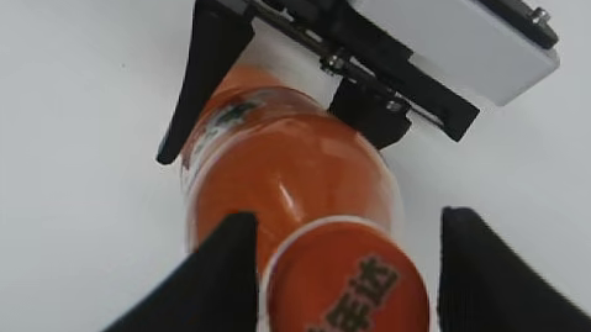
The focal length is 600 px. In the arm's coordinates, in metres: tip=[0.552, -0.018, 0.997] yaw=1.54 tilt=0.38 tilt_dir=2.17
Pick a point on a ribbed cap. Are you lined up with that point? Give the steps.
Ribbed cap: at (347, 323)
Where the gripper would land: (353, 260)
Offset right in the image ≈ -0.007 m
Offset up in the image ≈ -0.004 m
Image right, in the arm's axes = (cos(yaw), sin(yaw)) = (cos(1.54), sin(1.54)) = (0.031, 1.000)
Image up, in the arm's axes = (-sin(yaw), cos(yaw)) = (-1.000, 0.031)
Move = offset right × image right + offset up × image up = -0.007 × (0.031, 1.000) + (-0.004) × (-1.000, 0.031) = (0.004, -0.007) m
New position = tip + move = (0.552, -0.018) + (0.004, -0.007) = (0.556, -0.025) m
Length of the move = √(0.004² + (-0.007)²) = 0.008 m
Lined up (within 0.02 m)? 0.008 < 0.02, so yes
